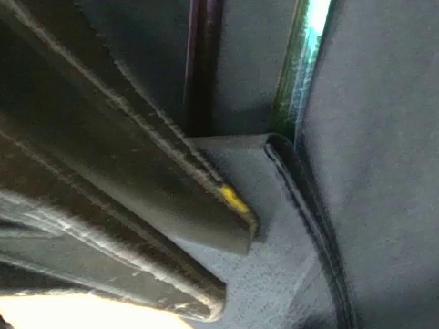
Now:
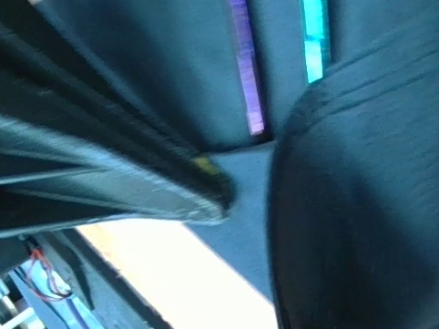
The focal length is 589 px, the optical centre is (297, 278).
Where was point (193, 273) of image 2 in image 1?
hidden
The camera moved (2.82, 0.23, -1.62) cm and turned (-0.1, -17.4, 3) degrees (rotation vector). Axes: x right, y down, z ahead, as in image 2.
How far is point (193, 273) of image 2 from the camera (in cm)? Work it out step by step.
Same point in image 1: hidden, so can't triangulate
Depth ≈ 26.1 cm
